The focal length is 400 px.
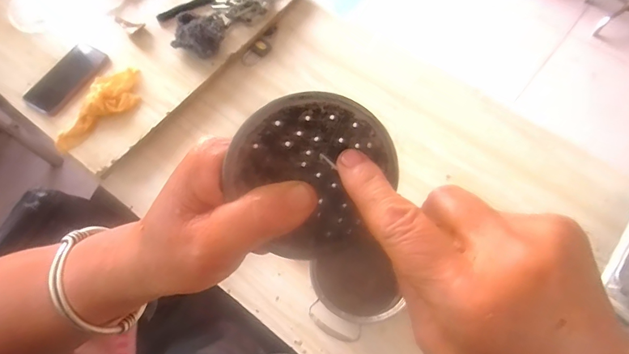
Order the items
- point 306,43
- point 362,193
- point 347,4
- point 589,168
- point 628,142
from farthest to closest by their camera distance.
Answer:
point 347,4, point 628,142, point 306,43, point 589,168, point 362,193

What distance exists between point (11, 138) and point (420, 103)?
1462 mm

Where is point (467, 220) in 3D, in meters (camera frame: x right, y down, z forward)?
(0.061, 0.018, 0.160)

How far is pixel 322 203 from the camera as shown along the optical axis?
191 millimetres

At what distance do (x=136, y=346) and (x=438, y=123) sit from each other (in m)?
0.842

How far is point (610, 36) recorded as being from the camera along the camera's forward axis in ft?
6.204

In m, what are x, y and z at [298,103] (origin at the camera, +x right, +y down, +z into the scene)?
(-0.007, -0.032, 0.174)

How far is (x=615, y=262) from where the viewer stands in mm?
606

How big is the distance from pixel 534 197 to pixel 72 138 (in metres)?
0.856

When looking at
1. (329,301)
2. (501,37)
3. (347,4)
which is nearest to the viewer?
(329,301)

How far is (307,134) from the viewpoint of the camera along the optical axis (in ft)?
0.590

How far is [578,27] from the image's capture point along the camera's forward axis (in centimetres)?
195.1

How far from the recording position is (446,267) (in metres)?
0.139

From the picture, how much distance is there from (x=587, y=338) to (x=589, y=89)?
2.121 m

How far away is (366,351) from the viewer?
61.6 cm

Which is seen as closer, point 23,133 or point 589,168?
point 589,168

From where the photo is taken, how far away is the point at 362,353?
0.615m

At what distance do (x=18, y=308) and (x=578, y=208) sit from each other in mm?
792

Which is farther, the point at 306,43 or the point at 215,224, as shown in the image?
the point at 306,43

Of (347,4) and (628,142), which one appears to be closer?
(628,142)

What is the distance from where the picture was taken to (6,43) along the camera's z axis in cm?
86.0

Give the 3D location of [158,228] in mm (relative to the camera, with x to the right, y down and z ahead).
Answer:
(-73, 24, 187)

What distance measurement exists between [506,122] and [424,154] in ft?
0.542
